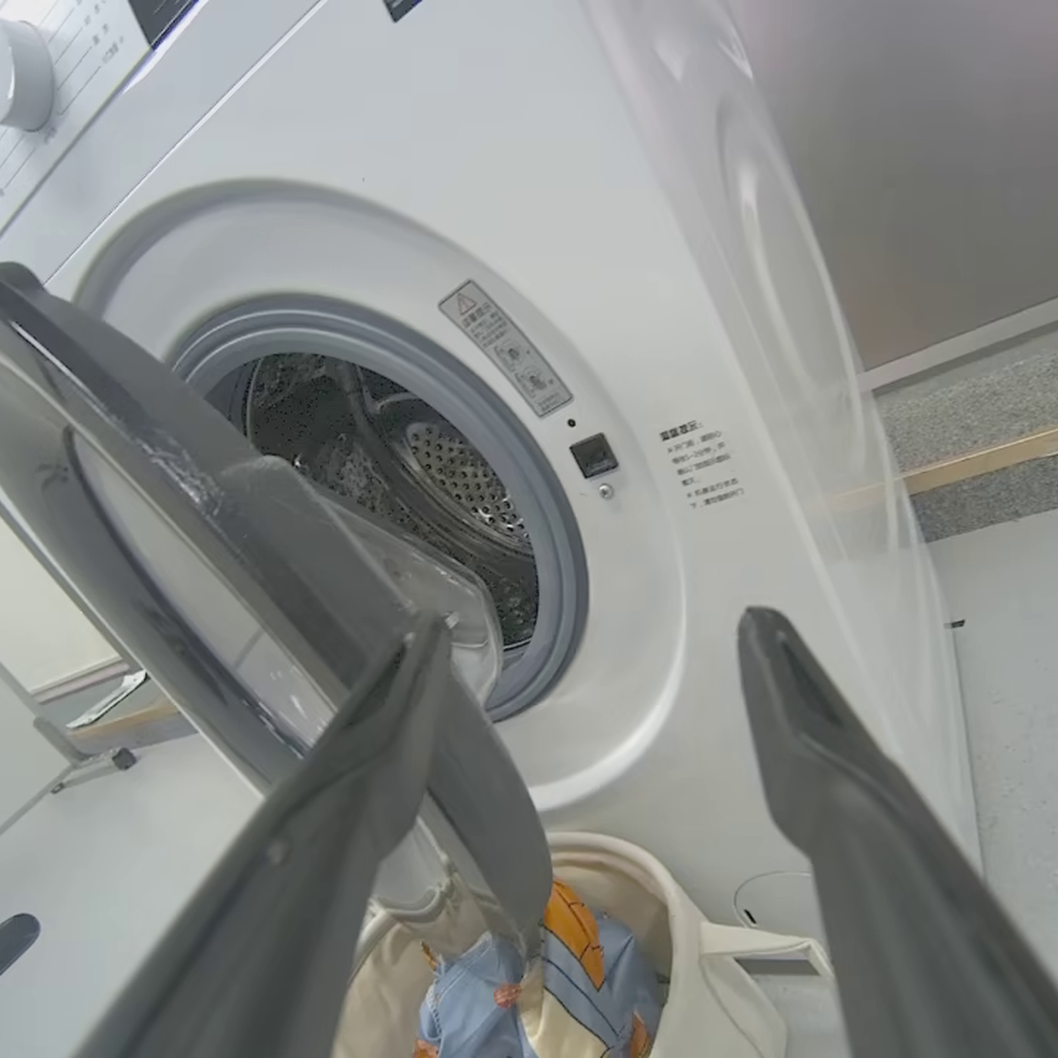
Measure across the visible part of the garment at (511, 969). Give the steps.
Real span ≈ 15.3 cm
Opposite edges: (435, 969), (654, 969)
Span in pixels = 654 − 435 = 219 px
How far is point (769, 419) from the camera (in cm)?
36.8
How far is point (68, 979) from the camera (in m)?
1.168
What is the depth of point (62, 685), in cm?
219.4
